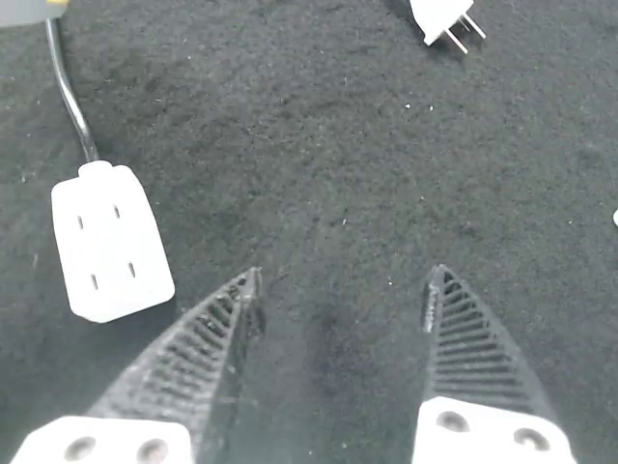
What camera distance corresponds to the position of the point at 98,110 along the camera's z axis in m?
0.178

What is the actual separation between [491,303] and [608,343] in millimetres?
46

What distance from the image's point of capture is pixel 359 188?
17.6cm

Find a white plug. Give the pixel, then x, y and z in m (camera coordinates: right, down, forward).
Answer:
(441, 19), at (0.060, -0.089, 0.191)

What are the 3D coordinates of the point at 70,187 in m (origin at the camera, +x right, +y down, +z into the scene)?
(-0.077, -0.013, 0.146)

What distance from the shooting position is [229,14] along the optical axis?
195mm

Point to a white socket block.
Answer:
[112,242]

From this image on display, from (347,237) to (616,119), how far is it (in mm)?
133

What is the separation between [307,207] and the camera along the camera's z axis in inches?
6.78

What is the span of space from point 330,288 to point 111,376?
0.082 m

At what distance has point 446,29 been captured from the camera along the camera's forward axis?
19.3 cm

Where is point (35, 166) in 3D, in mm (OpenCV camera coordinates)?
(-104, -23, 170)

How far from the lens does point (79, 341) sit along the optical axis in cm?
15.3

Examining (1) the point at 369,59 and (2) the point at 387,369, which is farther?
(1) the point at 369,59

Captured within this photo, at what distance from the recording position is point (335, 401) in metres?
0.152

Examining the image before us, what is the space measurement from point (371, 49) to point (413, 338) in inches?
4.92

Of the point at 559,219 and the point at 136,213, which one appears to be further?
the point at 559,219

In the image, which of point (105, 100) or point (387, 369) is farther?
point (105, 100)

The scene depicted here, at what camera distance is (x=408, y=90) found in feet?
0.626
